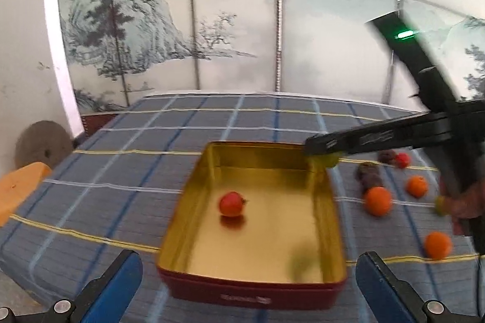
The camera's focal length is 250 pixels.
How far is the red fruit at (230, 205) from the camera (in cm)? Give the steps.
True size ≈ 3.3 cm
Endpoints: (227, 216), (235, 192)
Apparent size = √((235 - 227)² + (216 - 192)²) = 25 px
Depth = focal length × true size / apparent size = 250 × 3.3 / 25 = 33.0 cm
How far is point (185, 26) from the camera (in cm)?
111.2
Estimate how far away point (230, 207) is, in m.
0.313
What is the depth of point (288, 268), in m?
0.264
